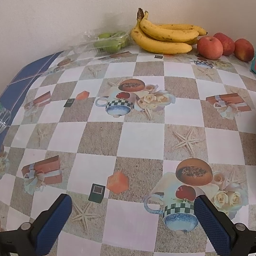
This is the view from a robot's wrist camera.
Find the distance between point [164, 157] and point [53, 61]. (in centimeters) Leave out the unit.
52.5
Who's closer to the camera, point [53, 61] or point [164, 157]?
point [164, 157]
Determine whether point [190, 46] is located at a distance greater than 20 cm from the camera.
yes
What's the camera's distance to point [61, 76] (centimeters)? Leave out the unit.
36.3
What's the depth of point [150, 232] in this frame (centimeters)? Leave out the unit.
14.0
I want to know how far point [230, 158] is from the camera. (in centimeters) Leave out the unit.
17.7
